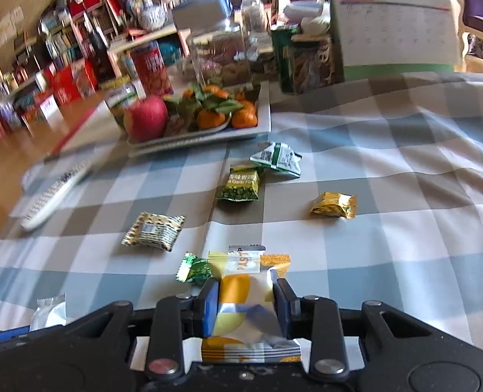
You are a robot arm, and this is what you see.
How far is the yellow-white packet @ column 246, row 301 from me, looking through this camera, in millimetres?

115 mm.

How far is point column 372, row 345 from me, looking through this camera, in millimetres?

66 mm.

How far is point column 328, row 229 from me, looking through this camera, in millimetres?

279 mm.

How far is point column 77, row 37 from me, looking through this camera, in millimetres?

2301 mm.

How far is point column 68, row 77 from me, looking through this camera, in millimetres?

2320 mm.

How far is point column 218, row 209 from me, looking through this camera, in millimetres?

331 mm.

